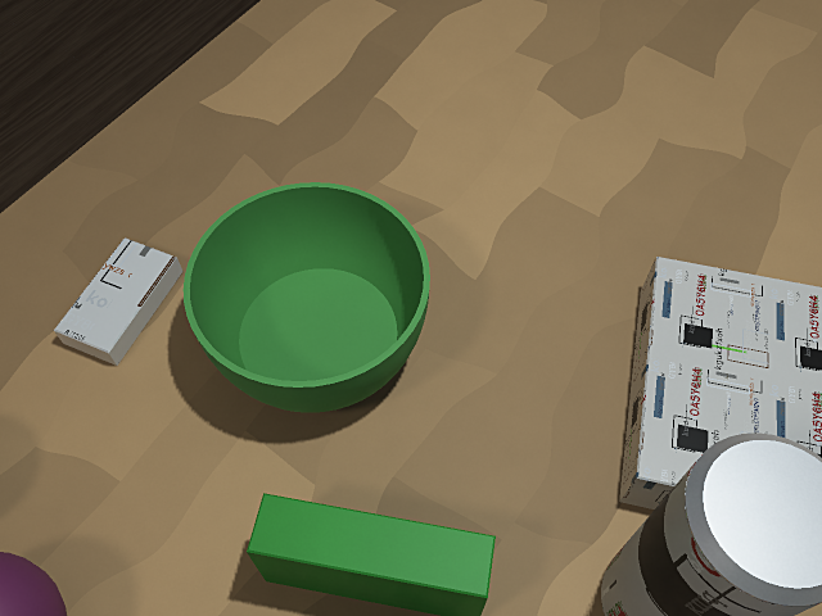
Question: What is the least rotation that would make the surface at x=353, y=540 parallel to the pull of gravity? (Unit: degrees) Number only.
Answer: 90

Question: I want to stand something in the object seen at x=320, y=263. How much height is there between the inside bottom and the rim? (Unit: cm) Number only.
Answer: 5.4

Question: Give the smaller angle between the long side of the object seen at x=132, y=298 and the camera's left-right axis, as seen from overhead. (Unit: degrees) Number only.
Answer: 67

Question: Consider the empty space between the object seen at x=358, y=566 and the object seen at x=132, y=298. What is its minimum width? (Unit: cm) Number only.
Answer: 12.5

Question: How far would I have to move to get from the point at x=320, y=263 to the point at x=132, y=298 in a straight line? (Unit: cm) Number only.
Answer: 10.0

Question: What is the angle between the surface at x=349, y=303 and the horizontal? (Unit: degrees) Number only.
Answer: 0

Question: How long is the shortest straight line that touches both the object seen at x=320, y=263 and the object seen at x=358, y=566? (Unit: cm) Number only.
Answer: 4.5

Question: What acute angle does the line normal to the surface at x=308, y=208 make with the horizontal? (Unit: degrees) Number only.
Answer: 6

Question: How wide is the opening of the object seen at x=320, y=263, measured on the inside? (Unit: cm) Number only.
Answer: 10.9

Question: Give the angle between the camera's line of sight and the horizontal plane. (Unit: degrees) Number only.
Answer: 58

